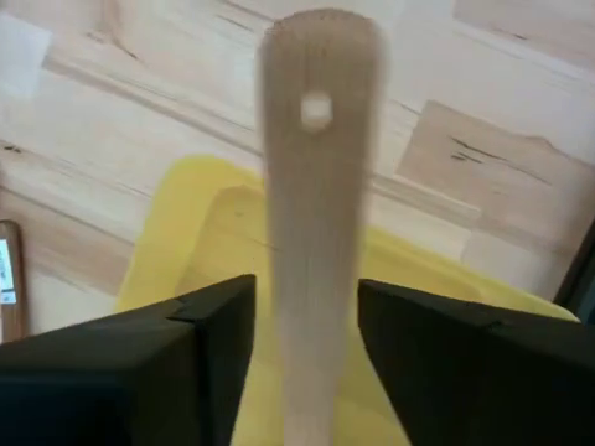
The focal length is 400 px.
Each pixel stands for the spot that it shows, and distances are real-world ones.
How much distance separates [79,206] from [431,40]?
8.68 inches

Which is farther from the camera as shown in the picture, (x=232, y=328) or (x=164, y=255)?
(x=164, y=255)

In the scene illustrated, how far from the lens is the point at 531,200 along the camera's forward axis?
8.76 inches

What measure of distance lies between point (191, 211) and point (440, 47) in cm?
16.3

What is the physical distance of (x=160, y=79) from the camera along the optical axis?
22.6 cm

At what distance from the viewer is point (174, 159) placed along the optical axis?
228mm

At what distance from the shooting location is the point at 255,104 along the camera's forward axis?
22.4 centimetres

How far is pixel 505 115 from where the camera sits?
0.723 feet

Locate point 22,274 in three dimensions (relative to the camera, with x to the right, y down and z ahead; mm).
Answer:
(-169, 32, 236)

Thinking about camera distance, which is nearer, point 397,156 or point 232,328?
point 232,328

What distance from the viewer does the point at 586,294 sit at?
204 millimetres

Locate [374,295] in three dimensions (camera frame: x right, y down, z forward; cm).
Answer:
(1.9, 1.8, 10.0)

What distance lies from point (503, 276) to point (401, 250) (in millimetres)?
57

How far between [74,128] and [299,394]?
0.202 metres

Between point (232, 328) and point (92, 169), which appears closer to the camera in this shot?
point (232, 328)

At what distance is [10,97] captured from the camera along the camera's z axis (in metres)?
0.229

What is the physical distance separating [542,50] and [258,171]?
6.42 inches

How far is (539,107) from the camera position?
0.219 m

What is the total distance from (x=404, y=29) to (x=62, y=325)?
26.2cm

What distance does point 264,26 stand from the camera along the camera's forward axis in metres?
0.221

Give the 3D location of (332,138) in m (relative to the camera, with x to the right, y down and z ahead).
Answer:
(0.019, -0.047, 0.222)
